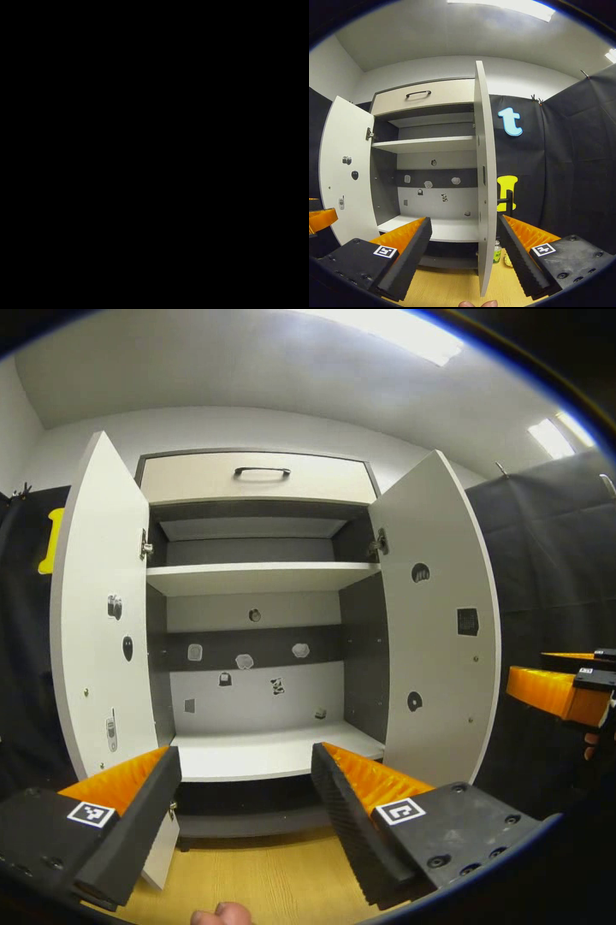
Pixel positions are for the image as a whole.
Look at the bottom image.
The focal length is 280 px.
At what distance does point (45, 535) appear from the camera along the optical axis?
2.025 ft

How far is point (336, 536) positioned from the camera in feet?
2.607

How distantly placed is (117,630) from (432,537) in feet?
1.549

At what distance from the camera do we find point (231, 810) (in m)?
0.507

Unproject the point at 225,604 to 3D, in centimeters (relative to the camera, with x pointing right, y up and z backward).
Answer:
(-23.1, 4.0, -74.4)

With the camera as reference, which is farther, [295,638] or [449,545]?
[295,638]

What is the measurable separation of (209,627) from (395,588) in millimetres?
508

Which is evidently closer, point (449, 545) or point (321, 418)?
point (449, 545)

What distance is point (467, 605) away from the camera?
0.308 metres

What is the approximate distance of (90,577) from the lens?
0.737 ft

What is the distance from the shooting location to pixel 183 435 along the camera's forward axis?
1.201 metres

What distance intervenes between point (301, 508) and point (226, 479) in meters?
0.180

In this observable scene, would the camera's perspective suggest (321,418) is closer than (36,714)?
No

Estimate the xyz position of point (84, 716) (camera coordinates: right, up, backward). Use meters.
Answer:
(-0.213, -0.115, -0.185)

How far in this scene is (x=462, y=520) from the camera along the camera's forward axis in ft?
0.963

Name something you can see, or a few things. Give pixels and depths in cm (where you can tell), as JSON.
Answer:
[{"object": "drawer", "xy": [258, 478], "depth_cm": 50.8}, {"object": "shoe cabinet", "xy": [253, 635], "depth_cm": 76.0}, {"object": "wooden floor", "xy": [261, 881]}]

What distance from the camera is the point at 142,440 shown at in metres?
1.104

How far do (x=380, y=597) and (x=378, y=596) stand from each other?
10 millimetres
